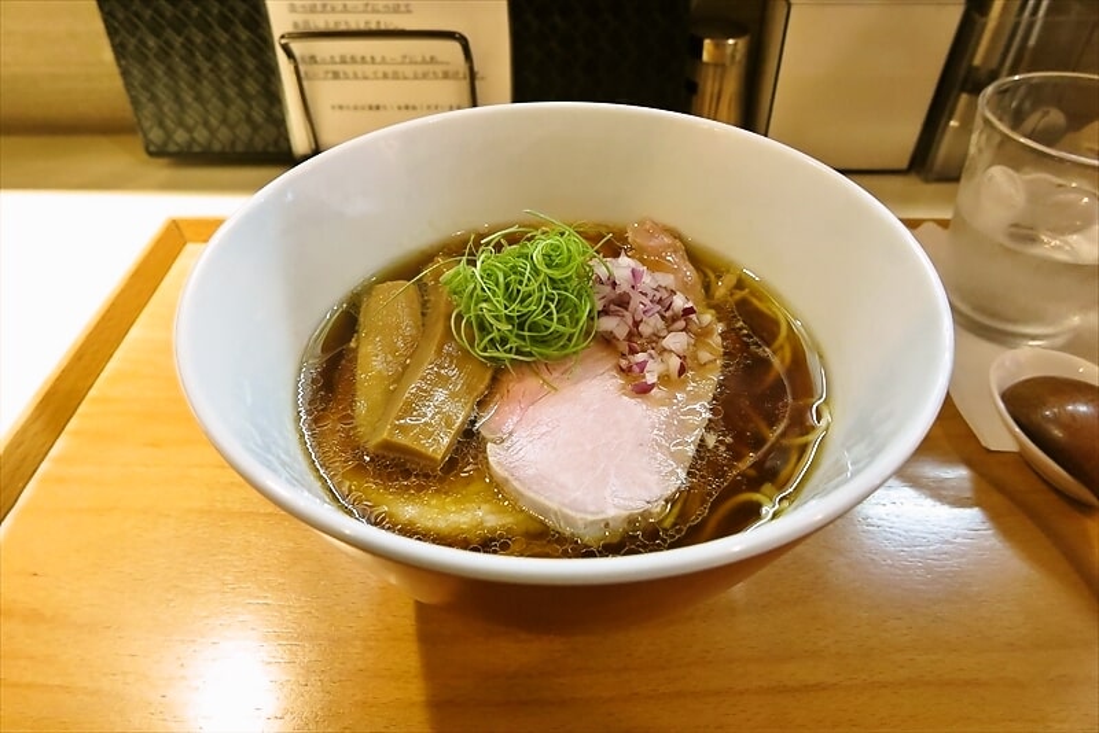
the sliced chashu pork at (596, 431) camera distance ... 33.4 cm
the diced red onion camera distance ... 35.4 cm
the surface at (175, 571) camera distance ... 33.5 cm
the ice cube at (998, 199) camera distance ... 41.6 cm
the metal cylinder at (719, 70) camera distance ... 47.8 cm
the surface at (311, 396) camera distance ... 33.6 cm
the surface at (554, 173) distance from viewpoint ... 38.3 cm
